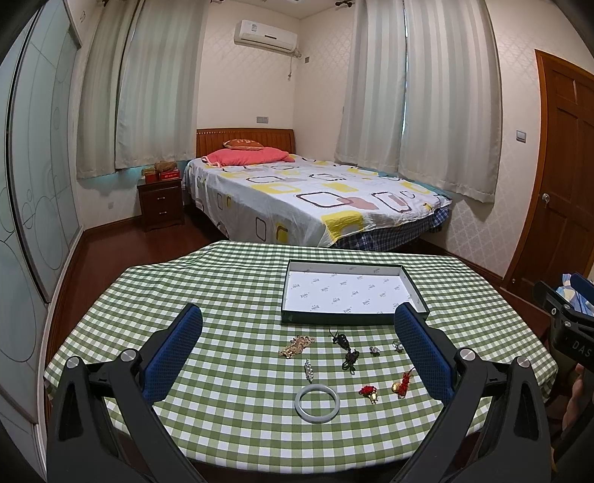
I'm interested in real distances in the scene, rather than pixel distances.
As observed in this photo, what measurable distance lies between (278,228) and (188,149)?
180.5 cm

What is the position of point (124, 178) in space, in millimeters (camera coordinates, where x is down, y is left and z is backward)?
(-651, 1804, -1872)

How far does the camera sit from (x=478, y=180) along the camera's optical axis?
1.34m

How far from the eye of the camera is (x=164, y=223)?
6.686 ft

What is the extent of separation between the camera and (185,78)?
5.886 feet

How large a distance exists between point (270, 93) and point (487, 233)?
2924 mm

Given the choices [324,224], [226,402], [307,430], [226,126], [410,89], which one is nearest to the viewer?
[307,430]

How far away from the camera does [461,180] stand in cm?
147.6

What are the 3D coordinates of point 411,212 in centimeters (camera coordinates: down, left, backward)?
(-17.3, -68.1, -126.0)

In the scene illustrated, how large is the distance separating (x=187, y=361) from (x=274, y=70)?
129.09 inches

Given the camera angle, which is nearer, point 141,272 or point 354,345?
point 354,345

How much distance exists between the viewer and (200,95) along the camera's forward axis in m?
2.09

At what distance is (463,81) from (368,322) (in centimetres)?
198.3

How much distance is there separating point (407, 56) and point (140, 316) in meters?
2.53

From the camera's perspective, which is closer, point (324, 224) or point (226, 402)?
point (226, 402)

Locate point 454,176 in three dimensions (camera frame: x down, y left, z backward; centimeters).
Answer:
(-52.3, -125.9, -150.2)

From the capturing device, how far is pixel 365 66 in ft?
5.91

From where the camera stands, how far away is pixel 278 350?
0.39 meters

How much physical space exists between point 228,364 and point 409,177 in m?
2.02

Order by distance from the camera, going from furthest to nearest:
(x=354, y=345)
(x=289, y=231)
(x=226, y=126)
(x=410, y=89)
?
(x=226, y=126), (x=410, y=89), (x=289, y=231), (x=354, y=345)

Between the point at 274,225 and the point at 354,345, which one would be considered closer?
the point at 354,345

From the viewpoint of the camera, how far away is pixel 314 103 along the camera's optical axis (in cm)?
258.7

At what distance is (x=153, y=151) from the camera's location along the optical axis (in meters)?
1.93
